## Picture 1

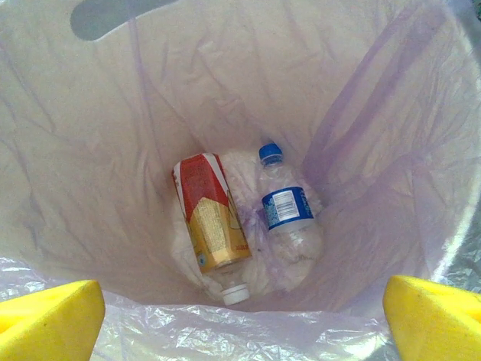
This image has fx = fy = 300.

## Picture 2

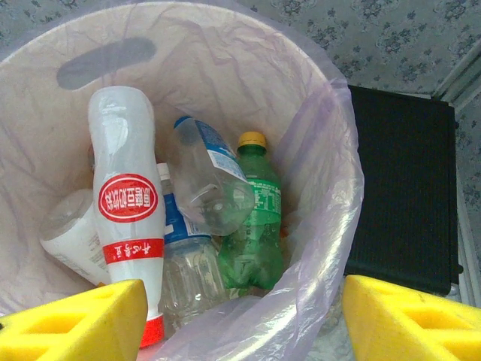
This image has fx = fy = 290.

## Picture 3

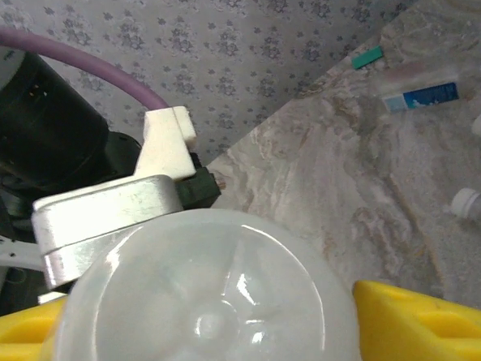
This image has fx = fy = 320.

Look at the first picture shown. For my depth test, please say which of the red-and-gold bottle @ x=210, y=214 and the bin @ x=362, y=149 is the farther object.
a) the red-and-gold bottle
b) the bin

a) the red-and-gold bottle

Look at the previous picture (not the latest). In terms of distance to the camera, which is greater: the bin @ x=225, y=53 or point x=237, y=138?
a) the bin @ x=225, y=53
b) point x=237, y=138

b) point x=237, y=138

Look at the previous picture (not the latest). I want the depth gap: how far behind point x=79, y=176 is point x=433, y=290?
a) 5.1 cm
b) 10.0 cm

a) 5.1 cm

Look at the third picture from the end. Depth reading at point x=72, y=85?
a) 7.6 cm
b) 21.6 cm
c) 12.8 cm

b) 21.6 cm

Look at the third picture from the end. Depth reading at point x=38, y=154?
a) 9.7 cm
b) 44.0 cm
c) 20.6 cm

c) 20.6 cm

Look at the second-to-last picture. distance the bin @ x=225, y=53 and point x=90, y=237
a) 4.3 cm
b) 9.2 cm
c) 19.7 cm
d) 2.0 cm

c) 19.7 cm

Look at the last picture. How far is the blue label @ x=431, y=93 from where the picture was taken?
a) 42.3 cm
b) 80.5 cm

a) 42.3 cm

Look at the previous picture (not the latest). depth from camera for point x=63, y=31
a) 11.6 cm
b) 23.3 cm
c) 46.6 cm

b) 23.3 cm

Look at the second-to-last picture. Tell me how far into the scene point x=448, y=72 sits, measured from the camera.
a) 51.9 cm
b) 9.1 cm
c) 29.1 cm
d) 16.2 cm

a) 51.9 cm

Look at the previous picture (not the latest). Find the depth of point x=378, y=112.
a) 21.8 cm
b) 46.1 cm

b) 46.1 cm

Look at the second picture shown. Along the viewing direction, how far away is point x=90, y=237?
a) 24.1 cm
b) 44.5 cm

a) 24.1 cm

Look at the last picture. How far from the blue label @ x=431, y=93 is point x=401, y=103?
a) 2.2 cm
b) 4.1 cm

b) 4.1 cm

